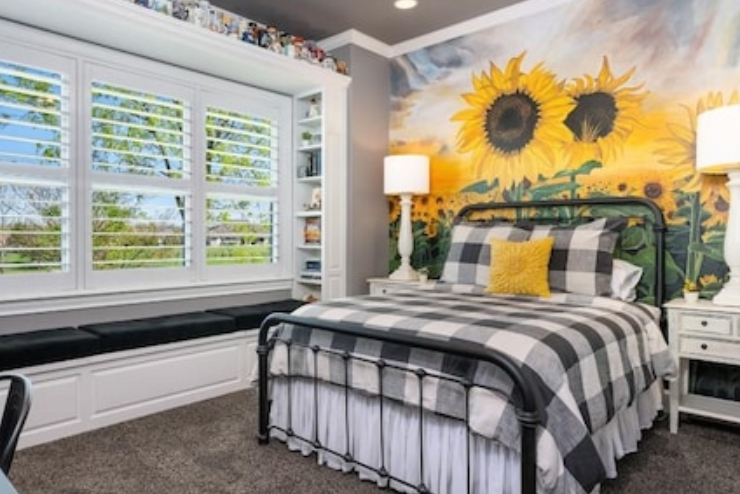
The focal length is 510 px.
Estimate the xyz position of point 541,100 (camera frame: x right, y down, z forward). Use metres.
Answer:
(1.25, -1.08, 3.89)

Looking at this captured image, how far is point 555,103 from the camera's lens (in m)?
3.83

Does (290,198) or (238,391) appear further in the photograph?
(290,198)

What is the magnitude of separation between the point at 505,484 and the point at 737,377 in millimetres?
2009

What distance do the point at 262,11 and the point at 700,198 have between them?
3.26 meters

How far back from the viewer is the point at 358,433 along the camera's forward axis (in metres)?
2.42

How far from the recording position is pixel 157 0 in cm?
327

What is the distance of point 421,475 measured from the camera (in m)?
2.18

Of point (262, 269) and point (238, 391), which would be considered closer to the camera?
point (238, 391)

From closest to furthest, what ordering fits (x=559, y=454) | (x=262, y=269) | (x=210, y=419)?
(x=559, y=454) → (x=210, y=419) → (x=262, y=269)

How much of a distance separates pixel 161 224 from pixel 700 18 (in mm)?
3775

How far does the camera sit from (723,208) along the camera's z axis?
322 centimetres

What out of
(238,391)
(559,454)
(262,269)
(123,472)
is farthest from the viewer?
(262,269)

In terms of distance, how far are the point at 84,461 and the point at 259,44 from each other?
3084mm

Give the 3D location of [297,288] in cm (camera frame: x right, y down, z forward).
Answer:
(-68, 39, 472)

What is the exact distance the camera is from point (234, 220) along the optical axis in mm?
4213

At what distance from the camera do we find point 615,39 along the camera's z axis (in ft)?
11.7

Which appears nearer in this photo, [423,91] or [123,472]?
[123,472]

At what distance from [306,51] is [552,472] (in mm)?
3624

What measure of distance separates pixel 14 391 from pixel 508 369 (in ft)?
4.79

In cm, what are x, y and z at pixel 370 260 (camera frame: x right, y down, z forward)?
(-1, 12, 468)

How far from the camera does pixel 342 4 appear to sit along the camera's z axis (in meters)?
3.82

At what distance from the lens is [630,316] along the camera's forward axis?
282 centimetres
